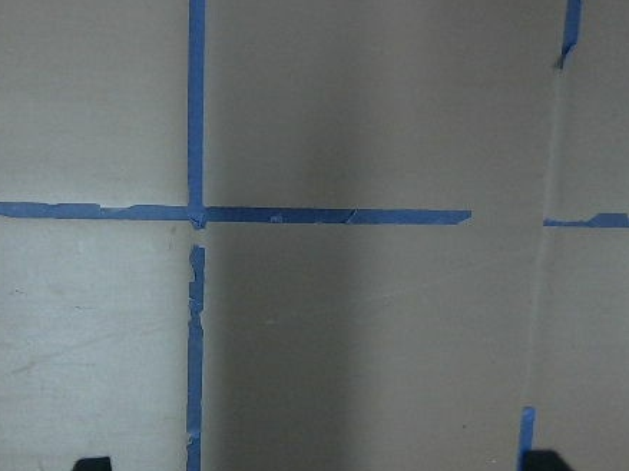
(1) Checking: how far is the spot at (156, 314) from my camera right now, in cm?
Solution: 44.4 centimetres
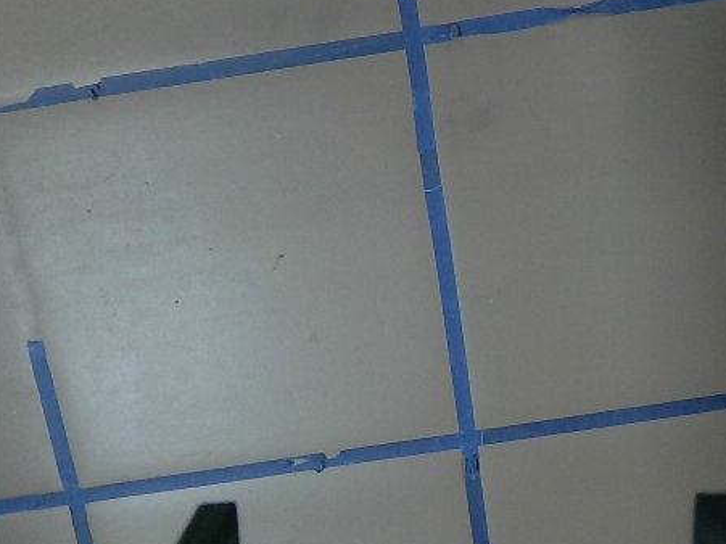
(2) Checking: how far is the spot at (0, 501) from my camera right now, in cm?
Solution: 48.4 centimetres
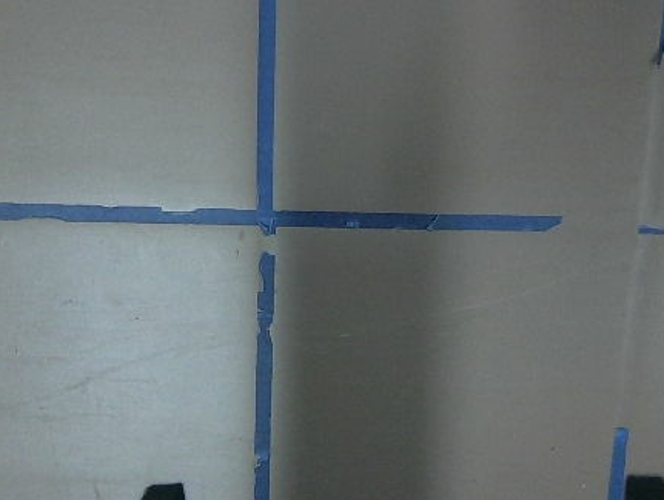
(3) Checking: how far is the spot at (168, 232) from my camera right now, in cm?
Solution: 43.8 centimetres
